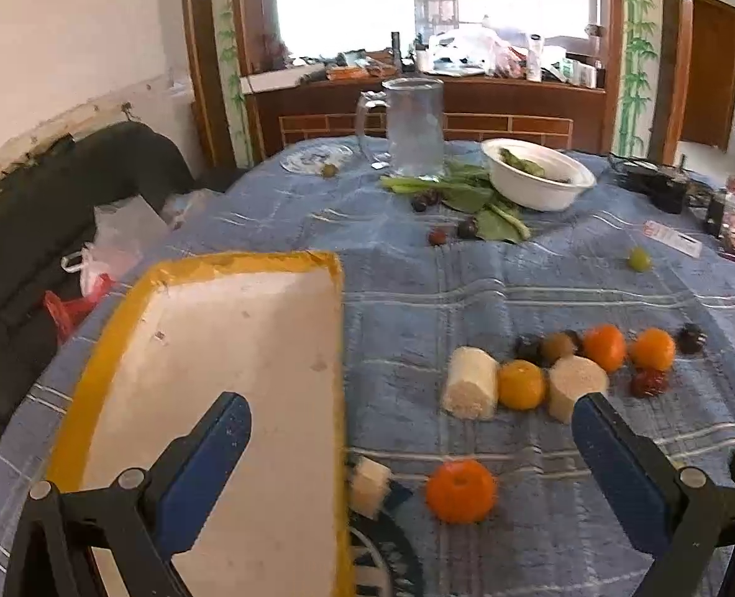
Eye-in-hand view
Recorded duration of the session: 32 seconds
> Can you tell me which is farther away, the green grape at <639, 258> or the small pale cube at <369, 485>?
the green grape
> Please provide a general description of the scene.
The photograph shows an indoor table covered with a striped cloth, on which various items are arranged, including a shallow tray, several small round fruits, pale blocks and leafy greens. Two gripper fingers are visible in the foreground. A cluttered ledge stands before a bright window in the background.
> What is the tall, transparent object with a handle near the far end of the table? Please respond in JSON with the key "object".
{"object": "glass mug"}
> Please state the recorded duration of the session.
32 seconds
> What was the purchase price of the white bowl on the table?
The price of the bowl cannot be determined from the photograph.
